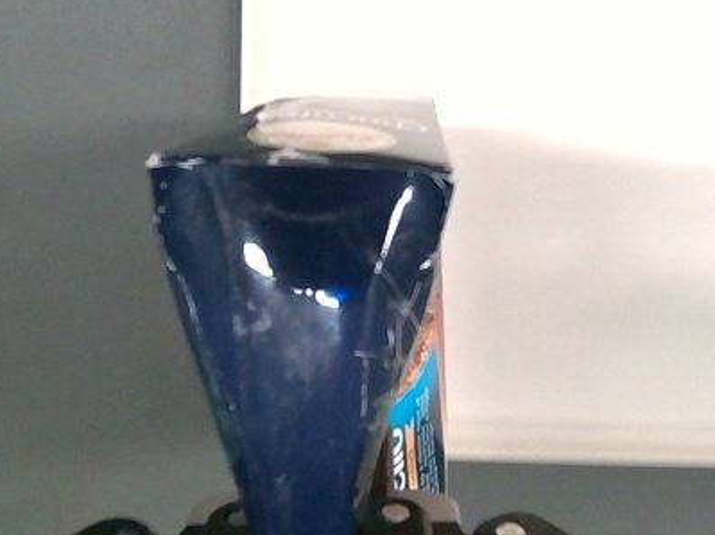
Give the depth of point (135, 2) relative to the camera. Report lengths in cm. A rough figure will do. The camera is 26cm from point (135, 2).
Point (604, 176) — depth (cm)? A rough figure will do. That's 28cm.
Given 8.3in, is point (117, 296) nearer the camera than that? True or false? False
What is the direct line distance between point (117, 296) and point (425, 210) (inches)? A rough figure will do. 9in or so.
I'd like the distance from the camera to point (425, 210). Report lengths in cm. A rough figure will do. It's about 9cm away.
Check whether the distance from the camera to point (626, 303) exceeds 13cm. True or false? True
